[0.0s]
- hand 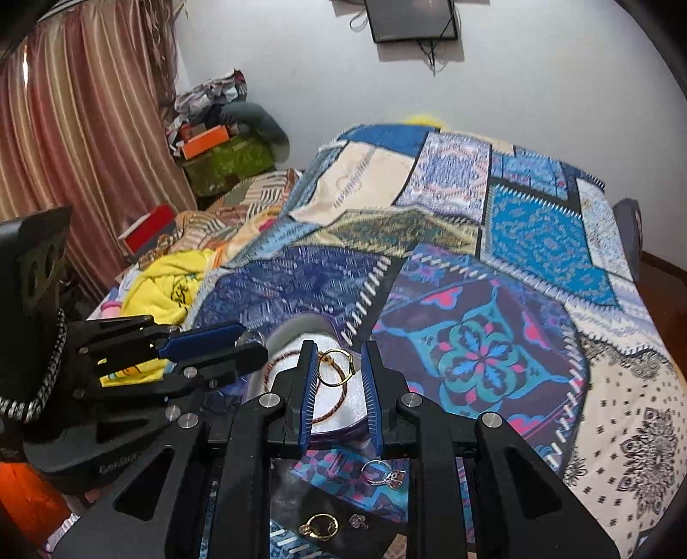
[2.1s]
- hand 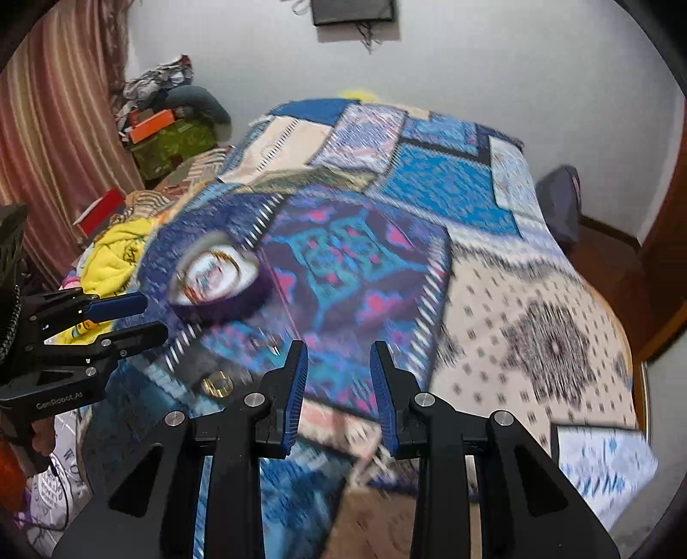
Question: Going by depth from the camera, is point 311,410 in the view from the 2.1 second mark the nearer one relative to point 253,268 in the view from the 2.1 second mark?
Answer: Yes

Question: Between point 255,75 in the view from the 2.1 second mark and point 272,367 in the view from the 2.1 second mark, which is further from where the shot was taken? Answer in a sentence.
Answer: Between point 272,367 in the view from the 2.1 second mark and point 255,75 in the view from the 2.1 second mark, the one lying at greater depth is point 255,75 in the view from the 2.1 second mark.

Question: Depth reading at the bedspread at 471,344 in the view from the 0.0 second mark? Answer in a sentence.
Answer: The bedspread at 471,344 in the view from the 0.0 second mark sits 18.4 cm from the camera.

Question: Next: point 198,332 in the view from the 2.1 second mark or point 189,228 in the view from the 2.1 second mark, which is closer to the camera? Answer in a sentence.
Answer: Weighing point 198,332 in the view from the 2.1 second mark against point 189,228 in the view from the 2.1 second mark for camera distance, the nearer is point 198,332 in the view from the 2.1 second mark.

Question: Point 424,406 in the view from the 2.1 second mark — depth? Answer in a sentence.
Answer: In camera coordinates, point 424,406 in the view from the 2.1 second mark has a depth of 7.3 cm.

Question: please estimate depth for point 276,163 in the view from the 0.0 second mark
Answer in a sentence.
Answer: The range from the camera to point 276,163 in the view from the 0.0 second mark is 171.0 cm.

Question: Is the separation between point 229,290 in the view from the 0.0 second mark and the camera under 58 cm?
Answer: Yes

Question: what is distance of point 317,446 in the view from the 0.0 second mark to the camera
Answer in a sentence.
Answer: Point 317,446 in the view from the 0.0 second mark appears at a camera distance of 16.6 cm.

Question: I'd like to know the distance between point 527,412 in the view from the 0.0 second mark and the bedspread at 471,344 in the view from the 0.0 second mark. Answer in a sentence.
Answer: The distance separating point 527,412 in the view from the 0.0 second mark and the bedspread at 471,344 in the view from the 0.0 second mark is roughly 7.3 cm.

